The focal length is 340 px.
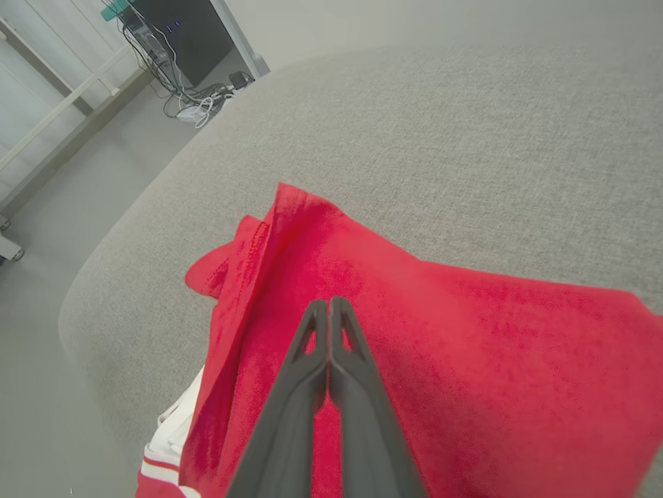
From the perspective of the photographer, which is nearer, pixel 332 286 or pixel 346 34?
pixel 332 286

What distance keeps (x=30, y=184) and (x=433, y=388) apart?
9.504ft

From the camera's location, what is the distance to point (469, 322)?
122mm

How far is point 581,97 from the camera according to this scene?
214 millimetres

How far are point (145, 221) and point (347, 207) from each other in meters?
0.28

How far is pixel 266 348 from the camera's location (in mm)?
148

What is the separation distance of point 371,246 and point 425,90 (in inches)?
7.51

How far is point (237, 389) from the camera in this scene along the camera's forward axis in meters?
0.14

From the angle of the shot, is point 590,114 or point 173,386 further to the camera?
point 173,386

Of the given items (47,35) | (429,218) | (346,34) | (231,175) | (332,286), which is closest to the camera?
(332,286)

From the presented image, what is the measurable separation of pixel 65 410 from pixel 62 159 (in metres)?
1.98

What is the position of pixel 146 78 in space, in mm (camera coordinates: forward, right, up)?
(2445, -1319, 1207)

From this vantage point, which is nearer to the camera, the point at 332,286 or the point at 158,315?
the point at 332,286

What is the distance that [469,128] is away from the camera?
0.778 feet

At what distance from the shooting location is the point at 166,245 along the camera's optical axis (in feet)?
1.08

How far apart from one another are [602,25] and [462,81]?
10.8cm

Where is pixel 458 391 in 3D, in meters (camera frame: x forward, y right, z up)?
(0.112, 0.043, -0.048)

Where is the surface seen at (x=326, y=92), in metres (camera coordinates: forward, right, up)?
(0.387, -0.007, 0.171)

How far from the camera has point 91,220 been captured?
157.6 centimetres

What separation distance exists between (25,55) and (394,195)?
279.4 centimetres

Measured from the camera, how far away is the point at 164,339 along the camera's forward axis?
25.6 cm

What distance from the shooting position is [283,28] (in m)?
0.89

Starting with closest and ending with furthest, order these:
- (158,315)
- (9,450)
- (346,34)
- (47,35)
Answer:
(158,315), (346,34), (9,450), (47,35)
